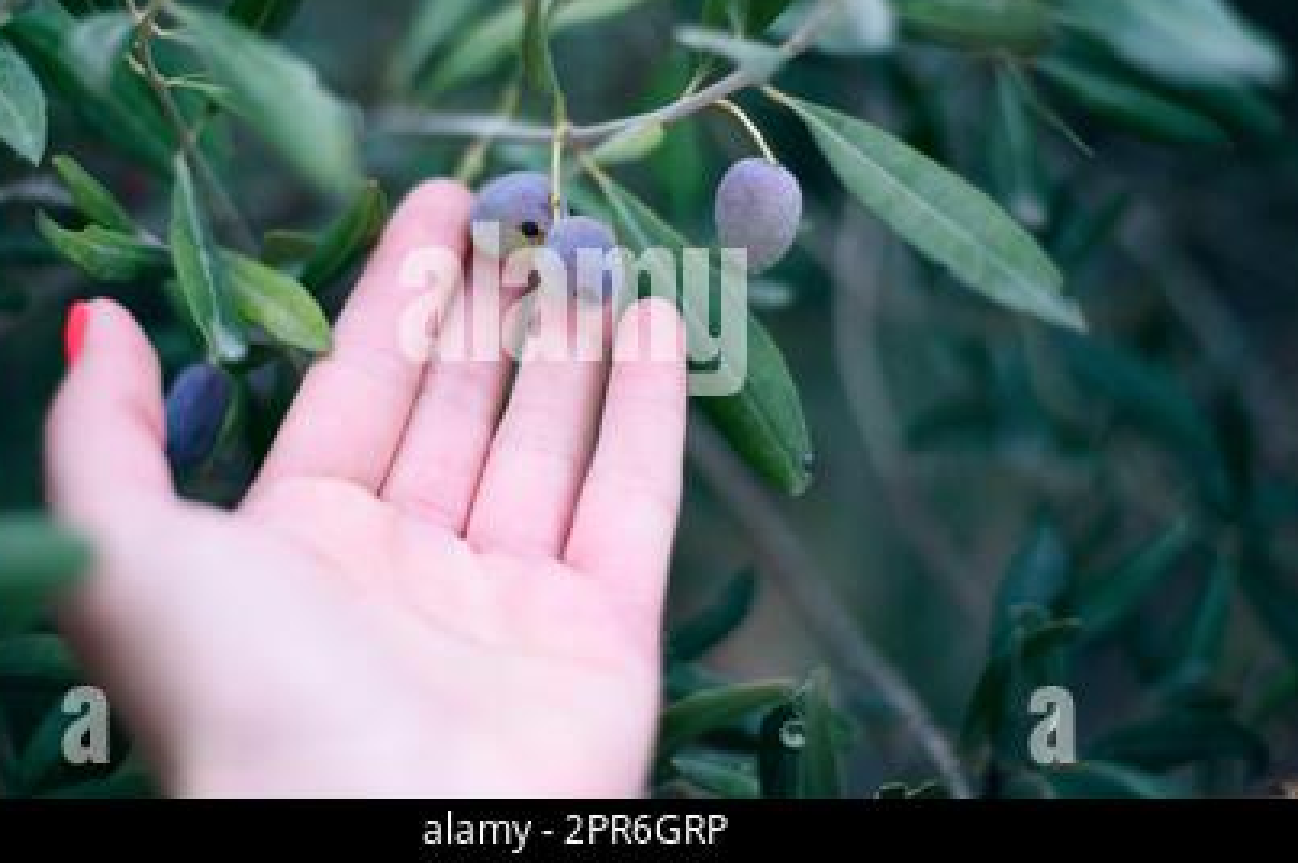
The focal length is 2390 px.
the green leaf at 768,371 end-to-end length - 6 cm.
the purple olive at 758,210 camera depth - 37 cm.
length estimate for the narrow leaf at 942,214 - 6 cm.
